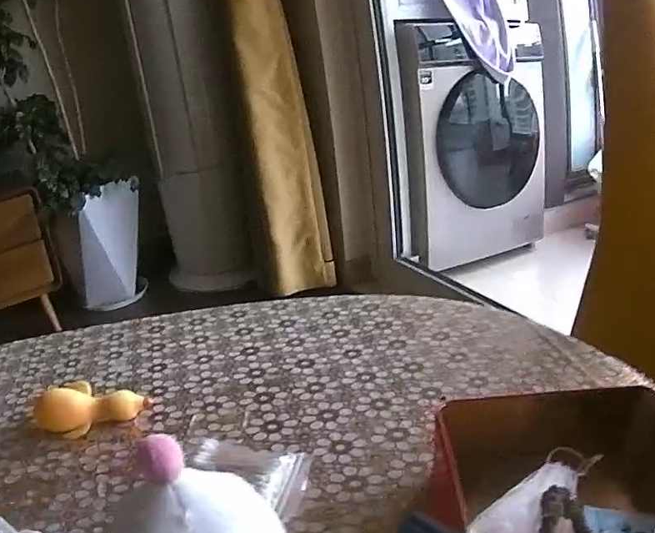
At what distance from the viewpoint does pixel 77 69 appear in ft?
5.690

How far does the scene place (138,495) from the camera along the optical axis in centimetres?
31.2

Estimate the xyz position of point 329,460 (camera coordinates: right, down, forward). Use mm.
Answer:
(4, 147, 457)

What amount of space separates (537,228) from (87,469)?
2043 millimetres

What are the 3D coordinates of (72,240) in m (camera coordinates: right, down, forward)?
(-0.752, -0.092, 1.742)

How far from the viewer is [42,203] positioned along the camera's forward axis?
1630 mm

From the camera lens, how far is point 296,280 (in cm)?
182.0

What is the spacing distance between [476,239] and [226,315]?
1.499 metres

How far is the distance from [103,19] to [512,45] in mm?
1280

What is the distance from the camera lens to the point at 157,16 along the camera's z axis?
161.9 cm

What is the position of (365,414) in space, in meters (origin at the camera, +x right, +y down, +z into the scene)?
(0.034, 0.122, 0.511)

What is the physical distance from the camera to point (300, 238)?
1787 millimetres

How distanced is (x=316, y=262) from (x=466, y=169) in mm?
588

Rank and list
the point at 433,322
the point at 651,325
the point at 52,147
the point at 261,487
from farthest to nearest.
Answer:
the point at 52,147
the point at 651,325
the point at 433,322
the point at 261,487

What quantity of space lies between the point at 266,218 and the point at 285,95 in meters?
0.353

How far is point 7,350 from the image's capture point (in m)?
0.669

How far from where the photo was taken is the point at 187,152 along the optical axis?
1.776 m

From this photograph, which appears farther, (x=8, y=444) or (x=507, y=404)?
(x=8, y=444)

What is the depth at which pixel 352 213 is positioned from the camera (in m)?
1.802

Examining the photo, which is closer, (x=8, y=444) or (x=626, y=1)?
(x=8, y=444)

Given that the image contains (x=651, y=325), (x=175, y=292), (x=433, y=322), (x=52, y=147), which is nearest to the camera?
(x=433, y=322)

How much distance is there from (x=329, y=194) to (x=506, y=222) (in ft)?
2.318
